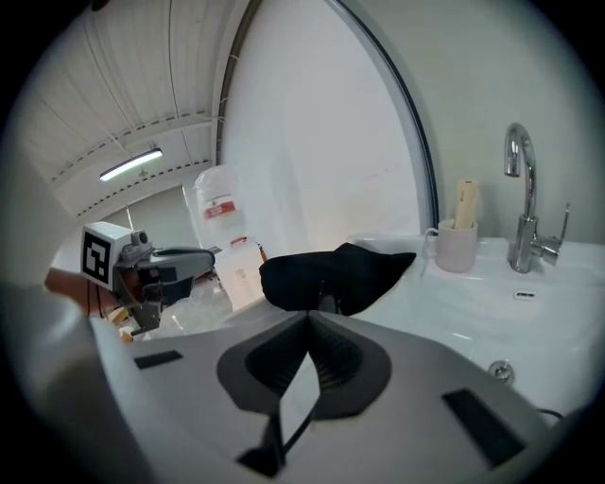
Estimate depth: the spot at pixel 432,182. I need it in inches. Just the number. 13.1
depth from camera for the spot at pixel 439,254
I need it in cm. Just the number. 24.6
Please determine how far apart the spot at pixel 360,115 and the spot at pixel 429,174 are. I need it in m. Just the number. 0.271
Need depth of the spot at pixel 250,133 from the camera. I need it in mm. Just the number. 1009
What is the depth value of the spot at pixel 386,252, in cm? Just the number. 39.7
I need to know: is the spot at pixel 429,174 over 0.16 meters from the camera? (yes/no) yes
